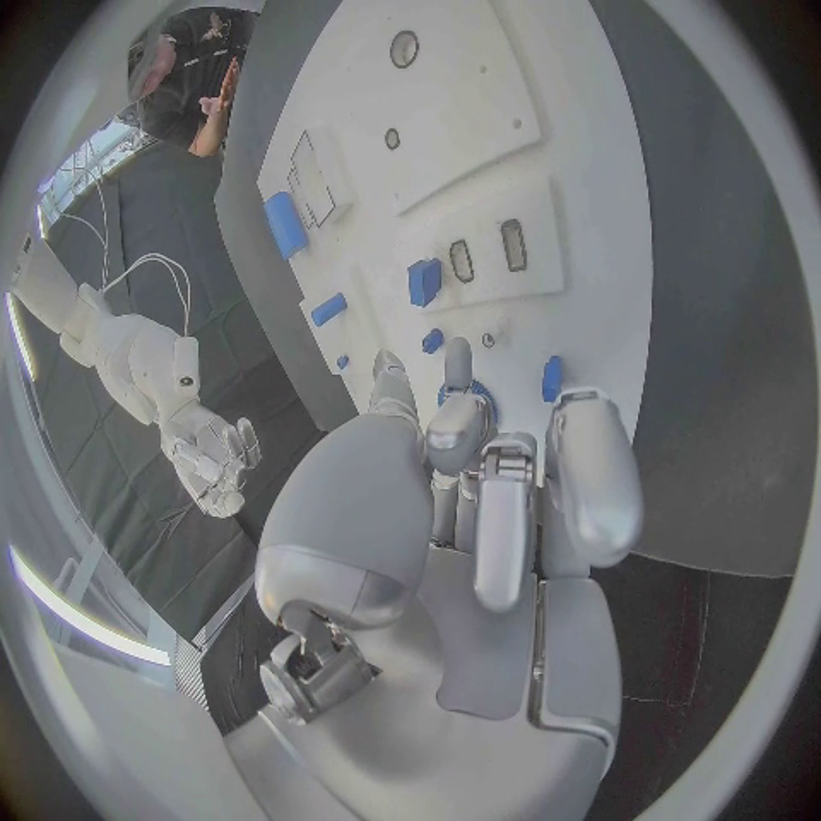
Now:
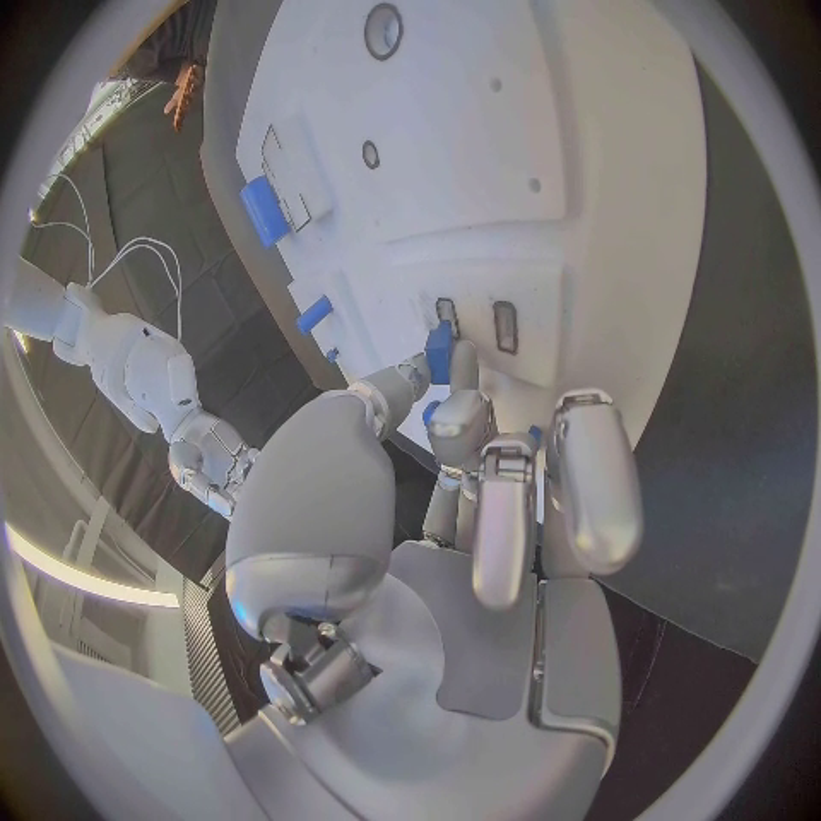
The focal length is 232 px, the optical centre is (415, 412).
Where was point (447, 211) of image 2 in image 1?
[455, 163]
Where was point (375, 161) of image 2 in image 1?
[396, 143]
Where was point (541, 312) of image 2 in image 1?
[539, 218]
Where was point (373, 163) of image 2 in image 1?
[394, 144]
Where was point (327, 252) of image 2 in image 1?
[344, 249]
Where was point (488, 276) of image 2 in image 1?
[493, 205]
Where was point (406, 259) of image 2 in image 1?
[421, 222]
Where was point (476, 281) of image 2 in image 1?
[483, 214]
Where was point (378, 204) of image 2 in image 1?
[397, 179]
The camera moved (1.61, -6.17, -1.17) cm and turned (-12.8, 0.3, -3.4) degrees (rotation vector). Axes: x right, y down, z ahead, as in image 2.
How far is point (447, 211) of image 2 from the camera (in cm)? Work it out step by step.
Same point in image 1: (455, 163)
Lens distortion: too large to triangulate
Depth ≈ 8.7 cm
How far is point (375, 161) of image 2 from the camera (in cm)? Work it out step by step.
Same point in image 1: (396, 143)
Lens distortion: too large to triangulate
Depth ≈ 9.1 cm
